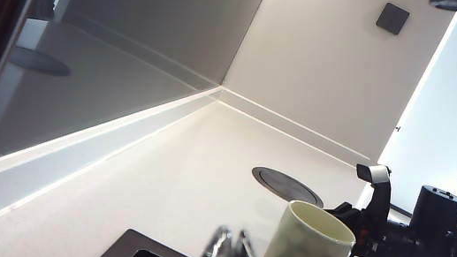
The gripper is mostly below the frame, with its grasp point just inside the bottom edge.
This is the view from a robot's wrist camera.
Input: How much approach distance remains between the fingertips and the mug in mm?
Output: ~225 millimetres
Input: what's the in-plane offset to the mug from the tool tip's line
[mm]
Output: right: 46 millimetres / down: 281 millimetres
